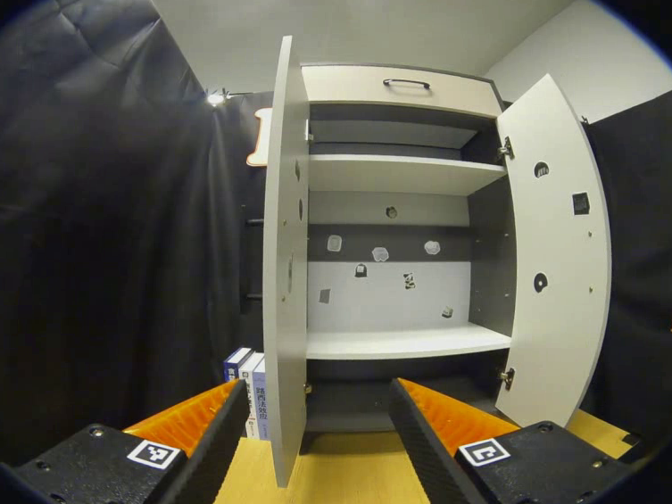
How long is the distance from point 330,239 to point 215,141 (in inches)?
25.46

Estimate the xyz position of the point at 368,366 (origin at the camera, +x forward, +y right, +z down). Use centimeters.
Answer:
(75.7, 9.7, 37.1)

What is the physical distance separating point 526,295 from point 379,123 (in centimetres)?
56.9

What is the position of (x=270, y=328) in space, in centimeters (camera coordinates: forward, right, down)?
(28.1, -6.7, 9.1)

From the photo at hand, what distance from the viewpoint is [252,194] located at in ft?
3.106

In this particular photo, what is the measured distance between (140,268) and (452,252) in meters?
0.876

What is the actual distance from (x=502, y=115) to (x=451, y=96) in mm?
132

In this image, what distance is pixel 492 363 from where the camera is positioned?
0.575 metres

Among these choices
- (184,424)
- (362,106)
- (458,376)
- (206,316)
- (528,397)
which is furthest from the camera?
(206,316)

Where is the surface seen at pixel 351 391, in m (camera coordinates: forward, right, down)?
(0.701, 0.048, 0.434)

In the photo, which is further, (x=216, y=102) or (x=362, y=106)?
(x=216, y=102)

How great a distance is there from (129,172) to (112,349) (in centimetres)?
48.3

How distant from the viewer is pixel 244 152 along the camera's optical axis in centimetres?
95.8

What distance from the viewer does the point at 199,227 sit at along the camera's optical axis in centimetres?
89.4

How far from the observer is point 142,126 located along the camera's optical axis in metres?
0.539

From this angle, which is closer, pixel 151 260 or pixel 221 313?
pixel 151 260

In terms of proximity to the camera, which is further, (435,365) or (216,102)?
(216,102)

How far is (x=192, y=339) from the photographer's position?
2.656ft

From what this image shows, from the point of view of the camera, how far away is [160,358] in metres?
0.662

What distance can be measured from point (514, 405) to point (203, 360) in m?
0.947

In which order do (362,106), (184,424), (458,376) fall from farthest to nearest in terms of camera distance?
(458,376) > (362,106) > (184,424)

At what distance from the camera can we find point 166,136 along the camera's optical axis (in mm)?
667

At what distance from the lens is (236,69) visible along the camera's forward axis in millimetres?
1701
